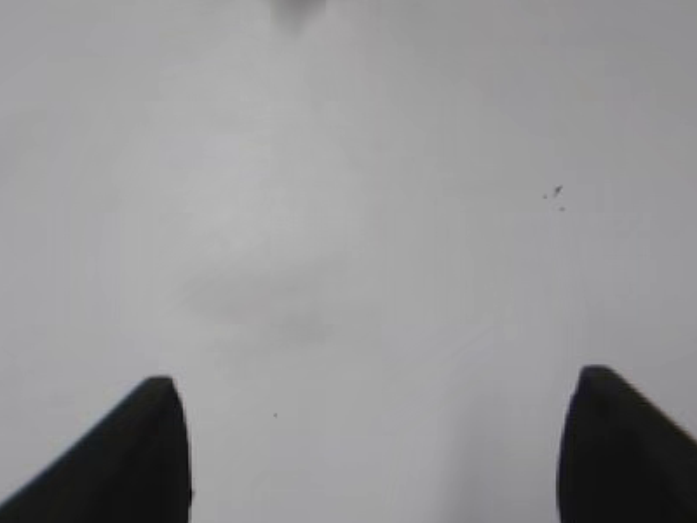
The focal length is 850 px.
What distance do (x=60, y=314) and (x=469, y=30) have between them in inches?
6.56

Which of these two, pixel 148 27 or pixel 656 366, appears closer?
pixel 656 366

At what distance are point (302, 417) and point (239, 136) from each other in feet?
0.315

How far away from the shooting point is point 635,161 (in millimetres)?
274

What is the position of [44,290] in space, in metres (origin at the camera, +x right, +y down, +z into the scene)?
(-0.102, 0.010, 0.292)

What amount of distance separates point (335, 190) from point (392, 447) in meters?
0.086

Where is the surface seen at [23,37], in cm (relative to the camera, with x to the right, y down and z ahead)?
(-11.2, -7.7, 30.3)

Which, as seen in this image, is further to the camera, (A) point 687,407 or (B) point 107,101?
(B) point 107,101

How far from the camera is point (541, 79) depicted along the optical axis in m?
0.281

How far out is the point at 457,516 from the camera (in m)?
0.270

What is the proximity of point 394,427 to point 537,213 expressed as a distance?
8.4cm

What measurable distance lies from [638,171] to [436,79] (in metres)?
0.073

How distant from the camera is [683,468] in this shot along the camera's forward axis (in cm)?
9.0

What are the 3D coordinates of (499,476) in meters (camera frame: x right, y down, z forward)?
(0.048, 0.068, 0.270)

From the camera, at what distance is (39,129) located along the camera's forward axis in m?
0.298

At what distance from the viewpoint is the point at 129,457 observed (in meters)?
0.096

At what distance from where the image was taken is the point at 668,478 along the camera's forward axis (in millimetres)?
88

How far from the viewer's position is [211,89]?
29.3 cm

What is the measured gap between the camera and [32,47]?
0.991 feet

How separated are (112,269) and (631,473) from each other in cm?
22.7
